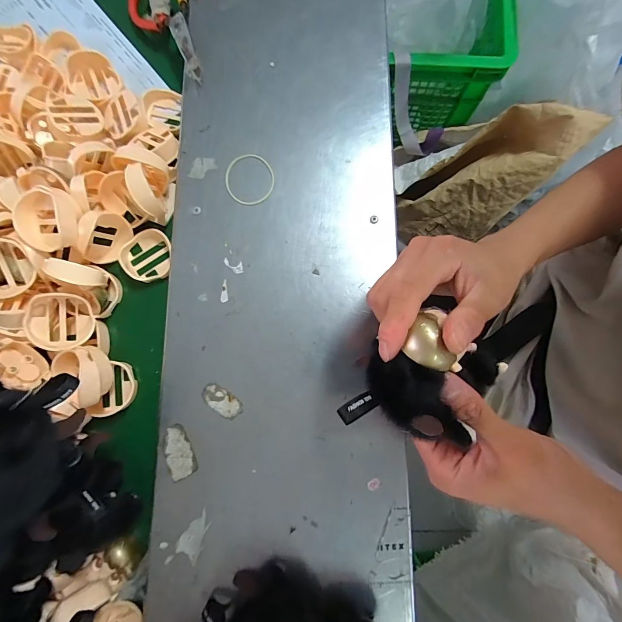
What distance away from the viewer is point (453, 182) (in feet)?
2.06

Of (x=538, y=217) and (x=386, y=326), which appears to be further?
(x=538, y=217)

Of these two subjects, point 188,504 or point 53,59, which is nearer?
point 188,504

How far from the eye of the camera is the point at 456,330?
7.89 inches

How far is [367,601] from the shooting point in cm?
29.5

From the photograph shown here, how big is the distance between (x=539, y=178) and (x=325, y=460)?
0.56 meters

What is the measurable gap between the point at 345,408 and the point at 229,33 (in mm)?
436

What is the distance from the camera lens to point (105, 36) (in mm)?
430

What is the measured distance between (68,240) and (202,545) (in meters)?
0.31

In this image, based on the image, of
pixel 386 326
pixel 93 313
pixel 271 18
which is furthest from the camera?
pixel 271 18

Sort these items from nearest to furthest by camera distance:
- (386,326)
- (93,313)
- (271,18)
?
(386,326)
(93,313)
(271,18)

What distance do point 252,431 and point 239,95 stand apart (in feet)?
1.20

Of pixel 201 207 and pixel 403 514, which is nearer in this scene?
pixel 403 514

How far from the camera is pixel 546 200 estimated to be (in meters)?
0.33

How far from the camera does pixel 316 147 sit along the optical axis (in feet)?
1.21

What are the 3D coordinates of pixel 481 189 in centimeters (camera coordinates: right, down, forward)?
(30.6, -21.8, 60.0)

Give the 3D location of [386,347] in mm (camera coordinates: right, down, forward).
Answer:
(49, 24, 217)

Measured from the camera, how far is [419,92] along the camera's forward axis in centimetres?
68.3

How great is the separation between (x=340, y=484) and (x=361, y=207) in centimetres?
28.1

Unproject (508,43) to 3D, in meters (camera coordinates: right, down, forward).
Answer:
(0.367, -0.496, 0.619)

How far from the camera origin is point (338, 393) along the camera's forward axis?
0.33 metres

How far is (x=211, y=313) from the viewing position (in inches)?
13.41

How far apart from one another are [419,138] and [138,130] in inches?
21.20
